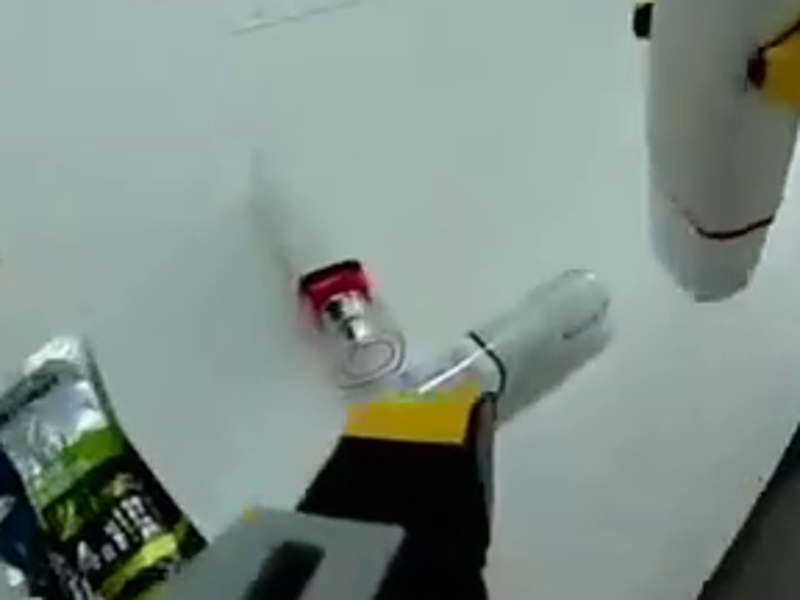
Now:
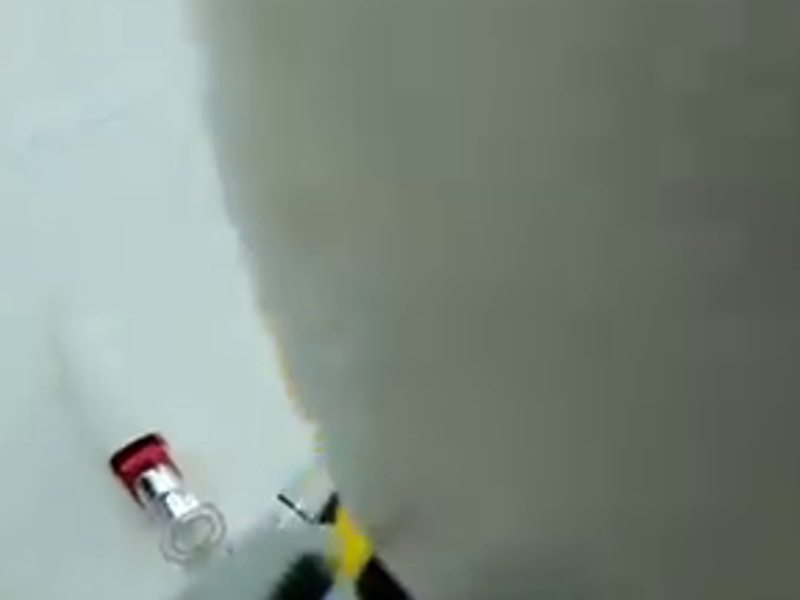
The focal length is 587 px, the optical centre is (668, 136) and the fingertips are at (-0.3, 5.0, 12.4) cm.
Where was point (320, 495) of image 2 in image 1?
[518, 332]
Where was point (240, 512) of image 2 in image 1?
[420, 346]
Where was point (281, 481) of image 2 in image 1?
[475, 321]
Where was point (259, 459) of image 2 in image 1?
[455, 298]
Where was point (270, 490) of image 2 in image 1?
[460, 328]
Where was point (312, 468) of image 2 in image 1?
[515, 311]
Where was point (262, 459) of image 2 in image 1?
[458, 299]
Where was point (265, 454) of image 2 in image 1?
[462, 293]
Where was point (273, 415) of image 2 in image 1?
[484, 256]
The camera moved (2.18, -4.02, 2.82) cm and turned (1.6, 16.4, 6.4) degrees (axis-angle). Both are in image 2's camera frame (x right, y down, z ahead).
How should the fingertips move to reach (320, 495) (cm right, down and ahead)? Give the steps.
Match in image 1: (518, 332)
Lens distortion: too large to triangulate
Depth by eye: about 19.5 cm
Right of the camera: about -15.9 cm
Down from the camera: about 16.4 cm
Offset = (right, down, depth) - fingertips = (-15.9, 16.4, 19.5) - (-0.3, 5.0, 12.4) = (-15.6, 11.4, 7.1) cm
Would closing now pinch that exact spot? no
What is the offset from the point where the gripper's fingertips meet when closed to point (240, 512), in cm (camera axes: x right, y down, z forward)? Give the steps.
Match in image 1: (420, 346)
Lens distortion: too large to triangulate
Depth by eye: about 18.2 cm
Right of the camera: about -20.8 cm
Down from the camera: about 18.3 cm
Offset = (right, down, depth) - fingertips = (-20.8, 18.3, 18.2) - (-0.3, 5.0, 12.4) = (-20.5, 13.3, 5.8) cm
Would closing now pinch that exact spot? no
